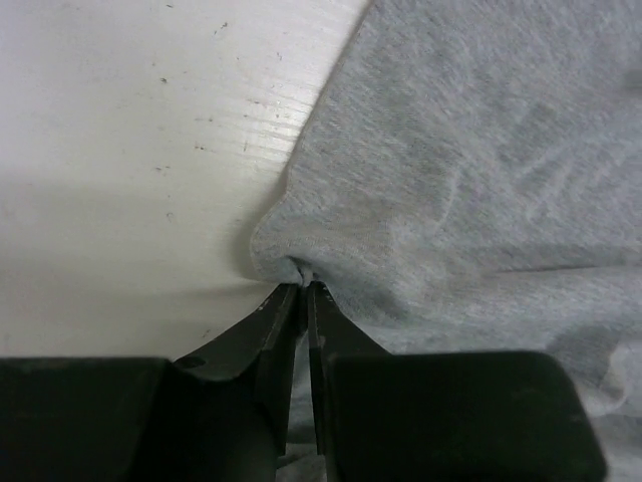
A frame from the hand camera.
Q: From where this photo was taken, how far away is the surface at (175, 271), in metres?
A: 0.142 metres
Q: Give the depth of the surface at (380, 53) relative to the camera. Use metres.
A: 0.150 metres
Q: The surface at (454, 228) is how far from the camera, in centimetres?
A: 16.6 centimetres
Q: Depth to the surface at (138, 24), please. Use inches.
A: 5.0 inches
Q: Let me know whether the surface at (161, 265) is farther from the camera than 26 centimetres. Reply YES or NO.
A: NO
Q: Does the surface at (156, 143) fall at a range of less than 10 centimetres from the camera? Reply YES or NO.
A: NO
